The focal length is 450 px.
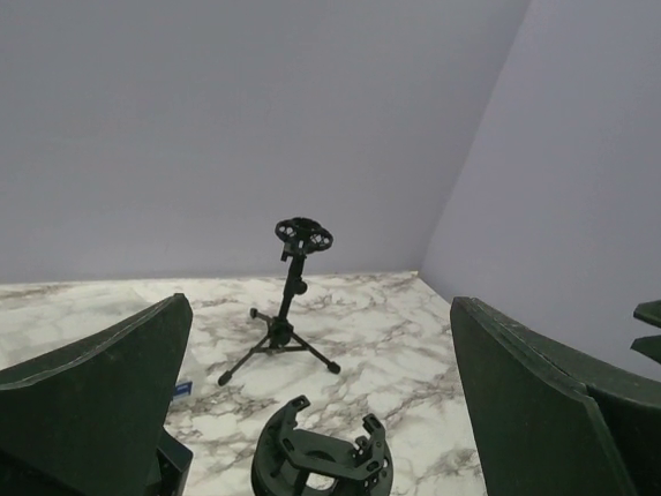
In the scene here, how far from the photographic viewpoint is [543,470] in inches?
3.20

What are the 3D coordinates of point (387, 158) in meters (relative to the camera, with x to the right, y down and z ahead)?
(0.123, -0.194, 0.981)

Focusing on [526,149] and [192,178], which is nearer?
[192,178]

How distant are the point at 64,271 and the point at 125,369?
75.6 centimetres

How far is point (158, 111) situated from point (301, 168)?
0.930 ft

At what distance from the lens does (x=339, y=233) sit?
40.23 inches

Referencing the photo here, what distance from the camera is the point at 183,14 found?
2.148ft

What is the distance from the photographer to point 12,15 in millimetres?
563

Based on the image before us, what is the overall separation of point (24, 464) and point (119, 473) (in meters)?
0.04

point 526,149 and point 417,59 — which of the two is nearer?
point 417,59

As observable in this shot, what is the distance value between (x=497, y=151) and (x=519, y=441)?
103.5 centimetres

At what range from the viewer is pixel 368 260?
1.11 meters

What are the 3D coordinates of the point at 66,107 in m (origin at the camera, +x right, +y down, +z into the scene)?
(-0.371, -0.197, 0.641)

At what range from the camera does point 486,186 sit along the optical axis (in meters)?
1.06

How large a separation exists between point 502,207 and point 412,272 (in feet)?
0.98

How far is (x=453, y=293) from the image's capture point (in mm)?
1136

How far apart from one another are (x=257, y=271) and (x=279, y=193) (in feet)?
0.59

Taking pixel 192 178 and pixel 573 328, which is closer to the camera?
pixel 192 178

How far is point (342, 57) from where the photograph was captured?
809 mm

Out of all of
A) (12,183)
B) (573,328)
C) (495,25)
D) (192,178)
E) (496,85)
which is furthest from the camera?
(496,85)

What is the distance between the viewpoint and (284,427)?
0.33 m

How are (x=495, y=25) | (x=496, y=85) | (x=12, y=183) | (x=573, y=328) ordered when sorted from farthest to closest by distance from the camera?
(x=496, y=85) → (x=495, y=25) → (x=573, y=328) → (x=12, y=183)

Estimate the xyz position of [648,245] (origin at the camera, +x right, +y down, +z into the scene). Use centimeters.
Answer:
(56.5, -0.5, 78.0)
